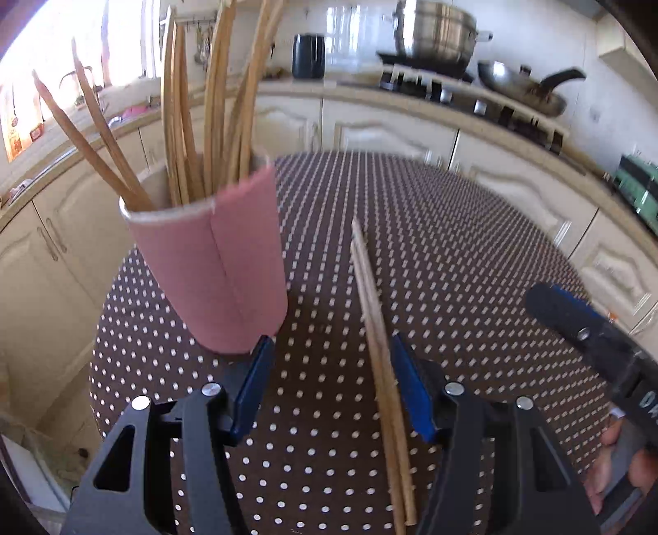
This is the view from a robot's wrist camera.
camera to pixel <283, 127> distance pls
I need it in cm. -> 76.7 cm.
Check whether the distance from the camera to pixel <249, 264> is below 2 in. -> Nope.
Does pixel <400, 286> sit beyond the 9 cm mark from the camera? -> Yep.
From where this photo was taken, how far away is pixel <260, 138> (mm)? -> 863 mm.
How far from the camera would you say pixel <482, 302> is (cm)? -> 19.4 cm.
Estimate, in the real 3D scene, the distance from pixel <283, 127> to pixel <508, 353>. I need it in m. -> 0.894 m.
